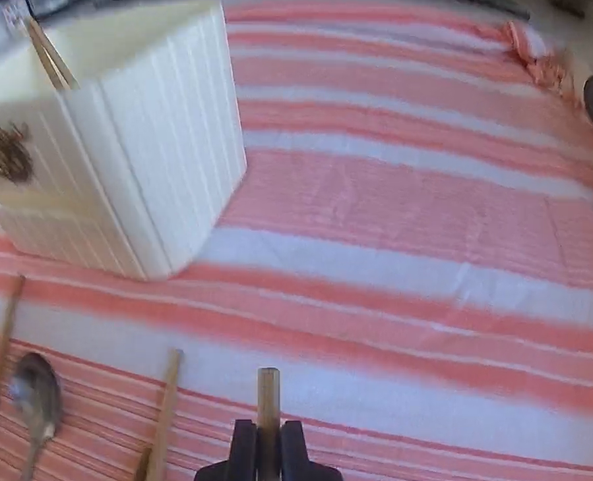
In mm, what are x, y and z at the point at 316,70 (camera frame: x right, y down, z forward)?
(23, -180, 402)

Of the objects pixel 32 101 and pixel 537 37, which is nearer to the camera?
pixel 32 101

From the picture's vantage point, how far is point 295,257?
228 millimetres

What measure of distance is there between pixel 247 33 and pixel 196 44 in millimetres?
349

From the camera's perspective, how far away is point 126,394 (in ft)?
0.57

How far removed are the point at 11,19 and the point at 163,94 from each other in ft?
2.64

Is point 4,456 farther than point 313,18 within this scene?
No

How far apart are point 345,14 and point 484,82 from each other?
19.5cm

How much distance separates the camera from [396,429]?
0.526 feet

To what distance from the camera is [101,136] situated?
0.498 feet

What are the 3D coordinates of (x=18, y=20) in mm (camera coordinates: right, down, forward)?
(-552, -506, 616)

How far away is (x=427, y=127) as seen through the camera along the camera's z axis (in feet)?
1.06

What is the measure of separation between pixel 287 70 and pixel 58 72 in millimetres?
239

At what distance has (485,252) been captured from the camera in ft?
0.74

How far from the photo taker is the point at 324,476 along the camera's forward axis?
0.08 metres

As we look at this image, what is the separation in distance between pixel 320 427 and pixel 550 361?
0.417 ft

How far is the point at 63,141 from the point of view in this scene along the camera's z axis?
152 mm

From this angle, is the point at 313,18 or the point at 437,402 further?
the point at 313,18

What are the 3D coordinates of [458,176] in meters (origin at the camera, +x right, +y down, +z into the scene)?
(0.116, -0.050, 0.276)

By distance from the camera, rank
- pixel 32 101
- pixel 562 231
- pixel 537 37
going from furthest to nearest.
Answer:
pixel 537 37 → pixel 562 231 → pixel 32 101

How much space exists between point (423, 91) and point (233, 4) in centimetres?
30.9

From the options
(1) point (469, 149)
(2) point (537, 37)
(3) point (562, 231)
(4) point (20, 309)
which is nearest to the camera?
(4) point (20, 309)

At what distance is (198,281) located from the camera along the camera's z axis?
21.9 cm
